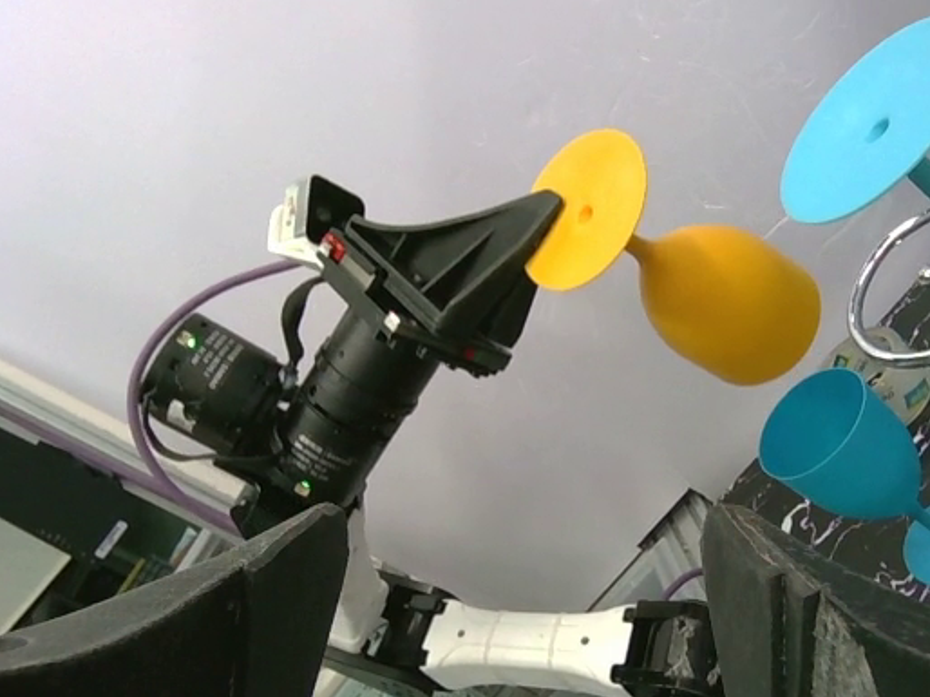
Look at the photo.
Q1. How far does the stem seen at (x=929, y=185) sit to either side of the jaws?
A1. Around 0.136 meters right.

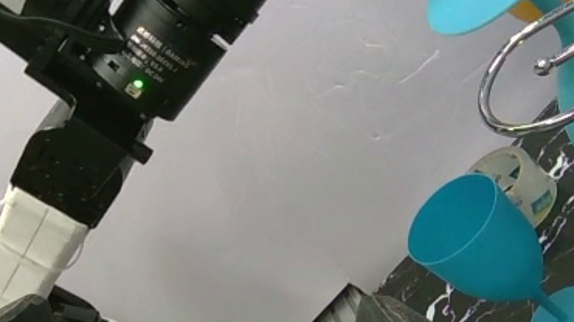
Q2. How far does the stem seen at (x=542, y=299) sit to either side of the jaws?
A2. Around 0.262 meters right.

